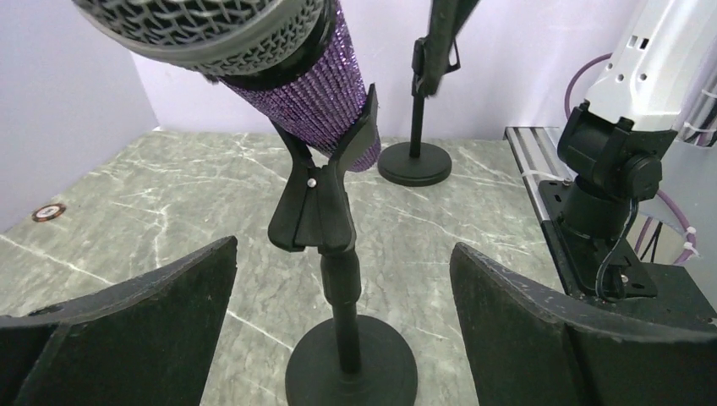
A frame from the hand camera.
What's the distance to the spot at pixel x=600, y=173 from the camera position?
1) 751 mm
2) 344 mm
2
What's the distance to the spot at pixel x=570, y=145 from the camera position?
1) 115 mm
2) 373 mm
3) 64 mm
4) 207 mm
2
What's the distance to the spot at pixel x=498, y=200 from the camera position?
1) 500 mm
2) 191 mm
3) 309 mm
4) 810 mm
1
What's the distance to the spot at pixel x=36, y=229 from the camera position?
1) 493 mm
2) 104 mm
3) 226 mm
1
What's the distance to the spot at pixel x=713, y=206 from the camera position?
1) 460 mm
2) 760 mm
1
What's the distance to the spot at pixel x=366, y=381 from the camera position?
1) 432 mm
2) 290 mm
2
